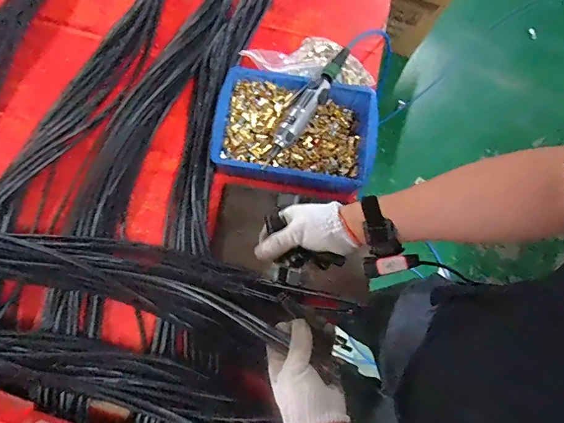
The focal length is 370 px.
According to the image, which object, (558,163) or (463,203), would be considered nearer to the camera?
(558,163)

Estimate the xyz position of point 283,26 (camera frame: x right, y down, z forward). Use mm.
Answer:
(3, -435, 865)

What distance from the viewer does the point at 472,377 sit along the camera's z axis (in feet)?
1.559

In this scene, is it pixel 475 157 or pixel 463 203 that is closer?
pixel 463 203

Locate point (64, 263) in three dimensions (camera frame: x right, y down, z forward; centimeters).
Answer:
(-36.4, 8.7, 59.1)

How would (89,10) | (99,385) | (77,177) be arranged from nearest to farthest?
1. (99,385)
2. (77,177)
3. (89,10)

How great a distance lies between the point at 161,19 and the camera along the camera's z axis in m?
0.800

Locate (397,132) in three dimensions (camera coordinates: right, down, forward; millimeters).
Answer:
(536, -369, 1764)

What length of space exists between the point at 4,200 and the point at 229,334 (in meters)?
0.489

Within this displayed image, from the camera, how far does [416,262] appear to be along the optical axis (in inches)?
19.36

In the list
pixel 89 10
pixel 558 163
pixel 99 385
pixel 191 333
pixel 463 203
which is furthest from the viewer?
pixel 89 10

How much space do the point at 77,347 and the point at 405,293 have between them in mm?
567

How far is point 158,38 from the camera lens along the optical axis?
0.798m

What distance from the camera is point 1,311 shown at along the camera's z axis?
618mm

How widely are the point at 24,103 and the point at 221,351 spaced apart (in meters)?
0.655

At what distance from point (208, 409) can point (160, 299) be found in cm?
18.9

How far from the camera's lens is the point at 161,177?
2.392ft

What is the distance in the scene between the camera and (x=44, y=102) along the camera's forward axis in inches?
29.54

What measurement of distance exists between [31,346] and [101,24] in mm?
679

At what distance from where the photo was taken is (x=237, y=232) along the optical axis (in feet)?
2.296

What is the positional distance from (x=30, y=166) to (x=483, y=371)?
819 millimetres

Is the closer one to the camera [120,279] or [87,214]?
[120,279]

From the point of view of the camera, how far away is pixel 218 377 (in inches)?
23.50
